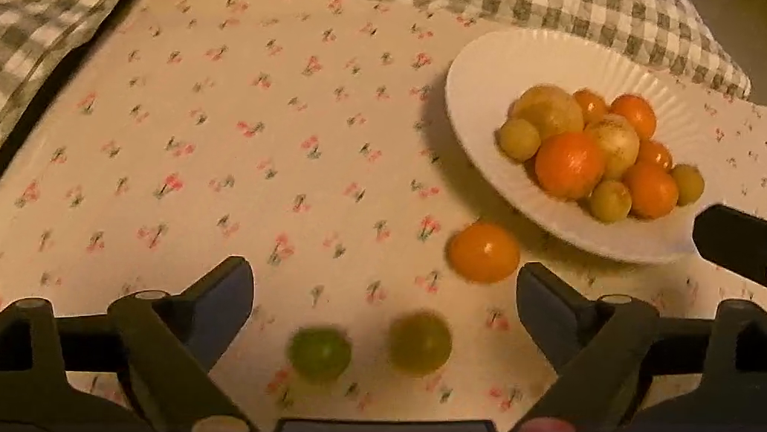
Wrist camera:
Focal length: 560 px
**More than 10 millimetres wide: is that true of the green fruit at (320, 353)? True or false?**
true

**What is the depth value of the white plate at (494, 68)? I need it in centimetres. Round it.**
Roughly 38 centimetres.

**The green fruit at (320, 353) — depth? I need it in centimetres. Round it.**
23 centimetres or so.

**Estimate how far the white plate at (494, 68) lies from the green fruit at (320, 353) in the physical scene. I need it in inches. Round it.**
They're about 9 inches apart.

